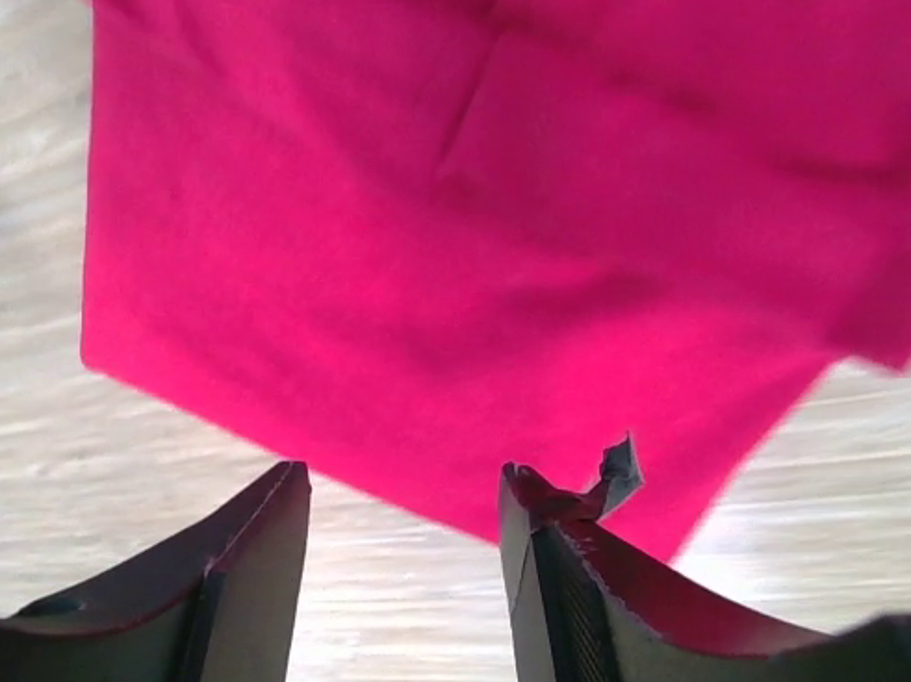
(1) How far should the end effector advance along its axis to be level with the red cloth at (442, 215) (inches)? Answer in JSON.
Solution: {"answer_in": 3.0}
